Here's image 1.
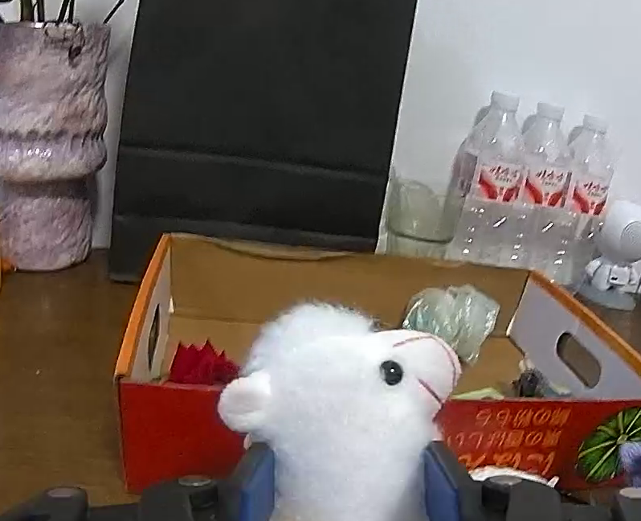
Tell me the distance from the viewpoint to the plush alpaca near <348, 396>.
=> 13.7 centimeters
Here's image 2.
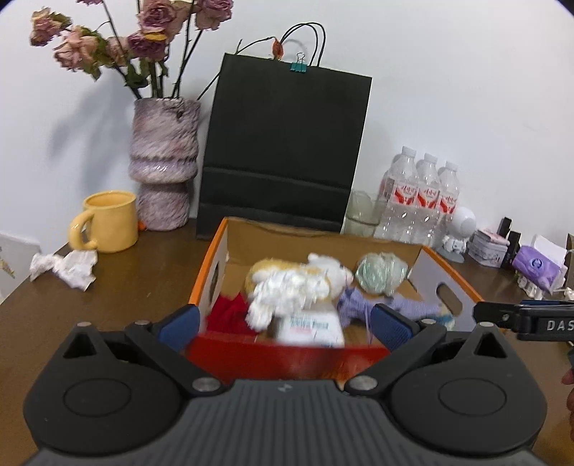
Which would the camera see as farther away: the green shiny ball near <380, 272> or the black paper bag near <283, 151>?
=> The black paper bag
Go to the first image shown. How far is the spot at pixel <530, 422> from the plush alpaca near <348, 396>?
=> 20.9 centimeters
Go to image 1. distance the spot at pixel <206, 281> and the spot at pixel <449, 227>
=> 29.6 centimeters
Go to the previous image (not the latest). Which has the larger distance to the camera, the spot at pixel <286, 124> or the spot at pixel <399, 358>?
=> The spot at pixel <286, 124>
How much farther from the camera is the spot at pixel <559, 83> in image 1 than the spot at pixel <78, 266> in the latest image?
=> 39.1 centimeters
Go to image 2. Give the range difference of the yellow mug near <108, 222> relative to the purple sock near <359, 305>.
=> 7.1 centimeters
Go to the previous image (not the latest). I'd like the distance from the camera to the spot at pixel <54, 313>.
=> 47.5 centimeters
